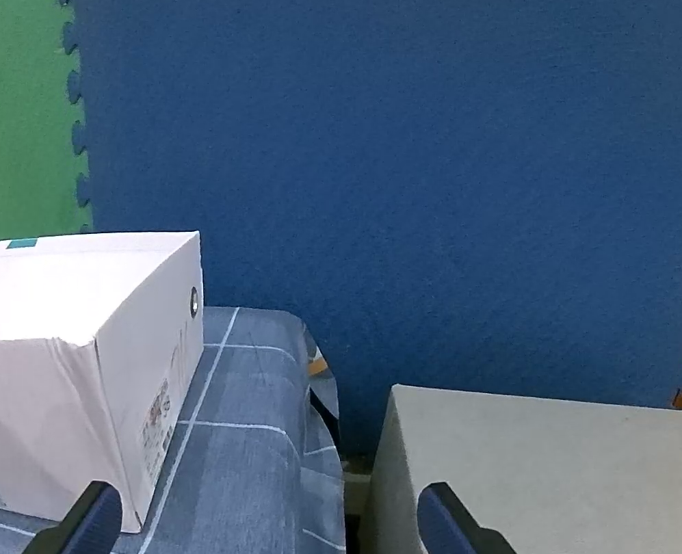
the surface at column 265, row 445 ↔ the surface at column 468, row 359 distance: 36.3 cm
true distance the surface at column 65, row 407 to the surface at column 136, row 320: 5.9 cm
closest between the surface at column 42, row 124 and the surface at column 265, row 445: the surface at column 265, row 445
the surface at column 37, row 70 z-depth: 41.9 cm
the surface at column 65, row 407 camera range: 13.8 cm
